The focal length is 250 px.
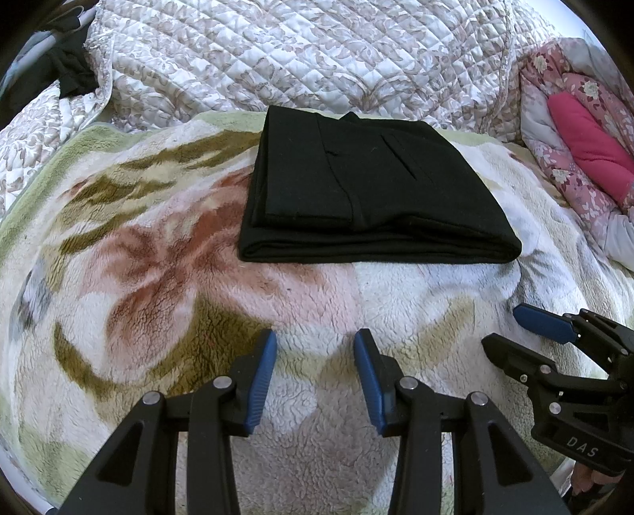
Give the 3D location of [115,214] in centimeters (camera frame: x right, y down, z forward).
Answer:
(-17.5, -4.0, 15.8)

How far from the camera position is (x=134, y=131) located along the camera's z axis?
0.311 meters

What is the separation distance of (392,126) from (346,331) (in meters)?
0.222

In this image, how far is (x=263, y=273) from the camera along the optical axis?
5.36 inches

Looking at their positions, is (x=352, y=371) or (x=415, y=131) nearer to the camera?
(x=352, y=371)

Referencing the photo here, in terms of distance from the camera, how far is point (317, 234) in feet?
0.455

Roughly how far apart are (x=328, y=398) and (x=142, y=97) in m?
0.487

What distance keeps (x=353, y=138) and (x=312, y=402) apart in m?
0.200

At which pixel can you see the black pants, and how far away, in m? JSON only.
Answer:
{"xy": [369, 190], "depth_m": 0.148}

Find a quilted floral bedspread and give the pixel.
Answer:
(297, 58)

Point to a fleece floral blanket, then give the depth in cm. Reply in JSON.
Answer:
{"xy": [158, 277], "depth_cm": 14.3}

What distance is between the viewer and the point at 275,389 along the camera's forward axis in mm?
98

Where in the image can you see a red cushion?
[588,146]

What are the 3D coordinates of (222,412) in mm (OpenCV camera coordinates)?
(-33, 54, 68)

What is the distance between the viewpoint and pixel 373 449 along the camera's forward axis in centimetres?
8.1

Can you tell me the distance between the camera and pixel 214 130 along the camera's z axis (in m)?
0.257

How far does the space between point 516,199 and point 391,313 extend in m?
0.259

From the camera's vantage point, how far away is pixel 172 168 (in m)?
0.209

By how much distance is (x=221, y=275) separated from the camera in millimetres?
135

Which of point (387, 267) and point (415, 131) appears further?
point (415, 131)

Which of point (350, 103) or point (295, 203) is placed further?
point (350, 103)
